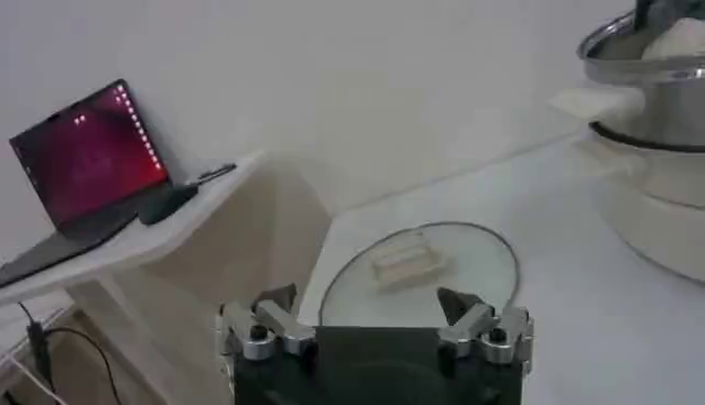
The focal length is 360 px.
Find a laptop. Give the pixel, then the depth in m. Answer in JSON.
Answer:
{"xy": [88, 154], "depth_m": 0.873}

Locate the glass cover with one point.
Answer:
(419, 270)

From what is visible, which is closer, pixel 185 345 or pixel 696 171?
pixel 696 171

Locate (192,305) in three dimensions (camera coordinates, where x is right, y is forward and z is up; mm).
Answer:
(-479, 1098, -311)

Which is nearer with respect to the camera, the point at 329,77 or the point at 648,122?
the point at 648,122

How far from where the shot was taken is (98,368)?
1.180 m

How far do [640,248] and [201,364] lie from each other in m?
1.271

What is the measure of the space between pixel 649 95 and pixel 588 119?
0.041 metres

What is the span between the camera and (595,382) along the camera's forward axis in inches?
12.14

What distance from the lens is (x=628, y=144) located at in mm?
308

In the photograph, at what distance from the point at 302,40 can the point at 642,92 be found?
579 mm

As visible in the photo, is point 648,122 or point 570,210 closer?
point 648,122

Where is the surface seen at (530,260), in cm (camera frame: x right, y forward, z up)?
(23.0, 46.1, -7.3)

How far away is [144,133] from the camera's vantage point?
32.69 inches

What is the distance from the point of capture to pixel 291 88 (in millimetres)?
750

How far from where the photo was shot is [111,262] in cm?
49.9

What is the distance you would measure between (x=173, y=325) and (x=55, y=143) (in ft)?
2.032

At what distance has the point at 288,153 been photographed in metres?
0.819

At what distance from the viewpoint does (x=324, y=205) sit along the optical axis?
86.2cm
